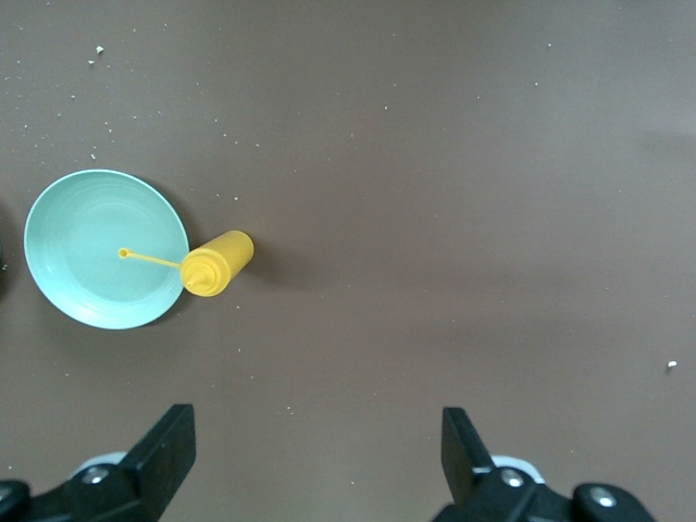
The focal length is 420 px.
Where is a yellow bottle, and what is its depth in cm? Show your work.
Pixel: (211, 265)
Edge pixels: (200, 247), (233, 276)
Span in the image = √((233 − 200)² + (276 − 247)²) = 44 px
True span ≈ 4.2 cm
Depth = focal length × true span ÷ span in the image = 420 × 4.2 ÷ 44 = 40.1 cm
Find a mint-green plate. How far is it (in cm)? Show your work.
Pixel: (95, 212)
Edge pixels: (92, 326), (118, 171)
Span in the image = √((118 − 92)² + (326 − 171)²) = 157 px
True span ≈ 19.8 cm
Depth = focal length × true span ÷ span in the image = 420 × 19.8 ÷ 157 = 53.0 cm
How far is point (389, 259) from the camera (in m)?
0.547
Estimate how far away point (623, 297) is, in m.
0.568
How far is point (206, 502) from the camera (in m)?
0.614
